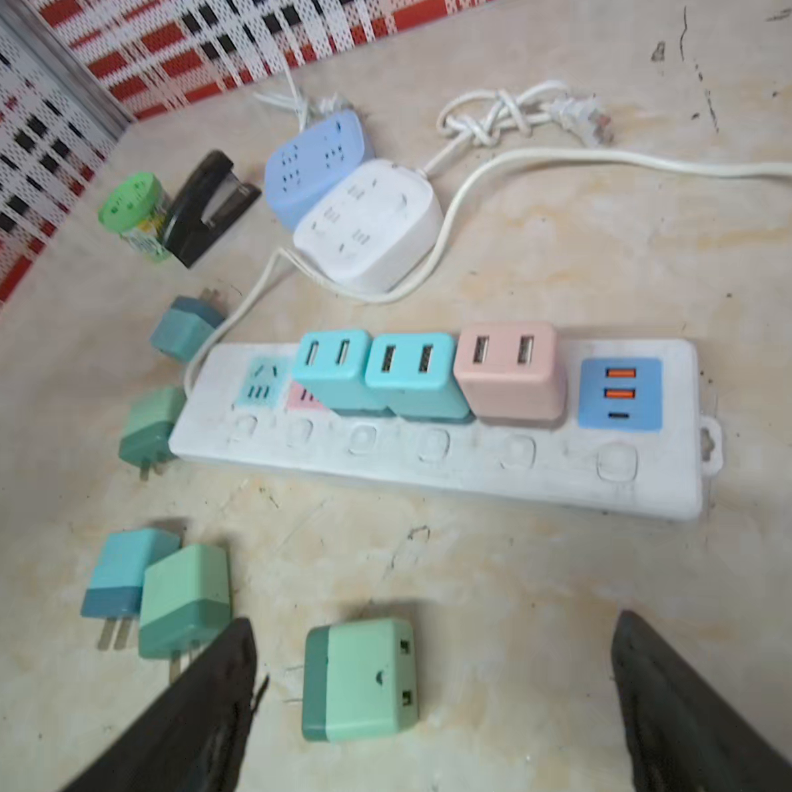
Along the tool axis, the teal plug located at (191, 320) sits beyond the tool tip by 0.278 m.
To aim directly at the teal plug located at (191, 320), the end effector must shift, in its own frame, down.
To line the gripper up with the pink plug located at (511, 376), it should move 0.034 m right and 0.015 m up.
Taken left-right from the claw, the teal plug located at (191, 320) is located 0.183 m left.
